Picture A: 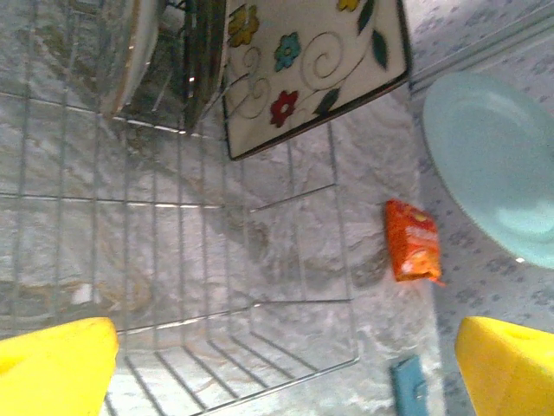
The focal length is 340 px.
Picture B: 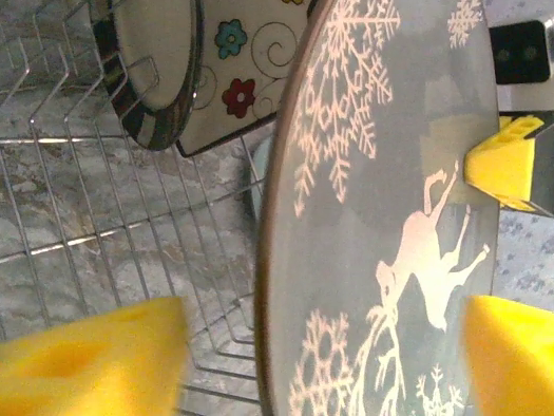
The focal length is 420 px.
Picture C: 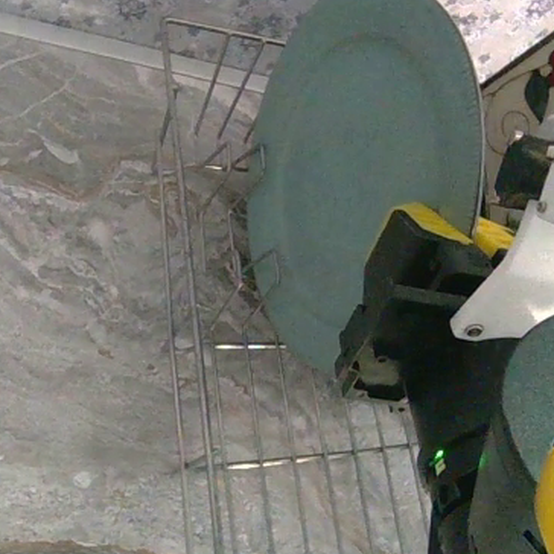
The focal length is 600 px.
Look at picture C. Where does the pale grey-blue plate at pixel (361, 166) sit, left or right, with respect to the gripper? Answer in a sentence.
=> Relative to the end effector, the pale grey-blue plate at pixel (361, 166) falls on the right.
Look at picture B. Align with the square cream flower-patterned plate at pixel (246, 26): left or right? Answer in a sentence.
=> Relative to the end effector, the square cream flower-patterned plate at pixel (246, 26) falls on the left.
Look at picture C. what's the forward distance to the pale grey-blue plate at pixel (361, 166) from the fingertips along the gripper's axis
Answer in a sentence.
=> Along where the gripper points, the separation between its tips and the pale grey-blue plate at pixel (361, 166) is 25.9 cm.
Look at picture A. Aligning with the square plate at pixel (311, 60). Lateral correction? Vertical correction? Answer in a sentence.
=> Lining up the fingers on the square plate at pixel (311, 60) means moving them 2.4 cm to the right and 6.0 cm up.
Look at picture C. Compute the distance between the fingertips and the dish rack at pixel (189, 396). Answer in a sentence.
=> The dish rack at pixel (189, 396) lies roughly 33.4 cm from the fingertips.
